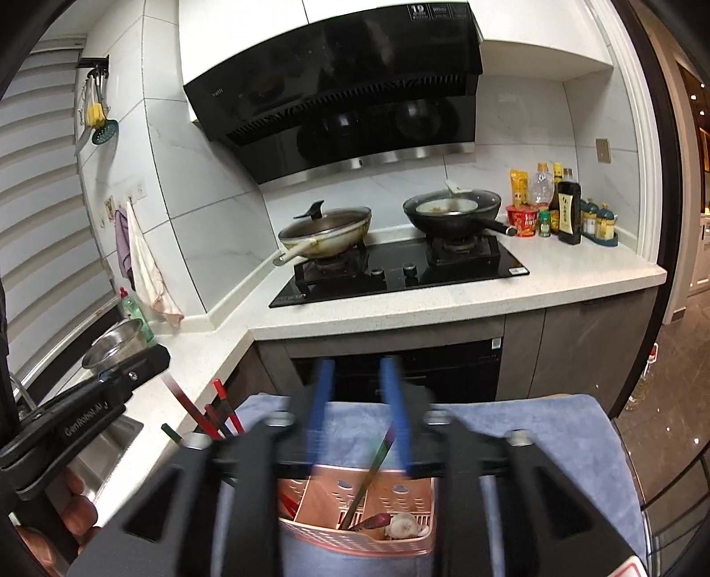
* **point column 405, row 361 depth value (inches):** 28.0
* **point column 419, row 383 depth value (inches):** 29.3
* **point column 185, row 155 depth value (inches):** 25.5
* **point column 515, row 243 depth value (inches):** 32.9
* **point column 395, row 301 depth value (inches):** 26.7
* **point column 350, row 386 depth value (inches):** 30.7
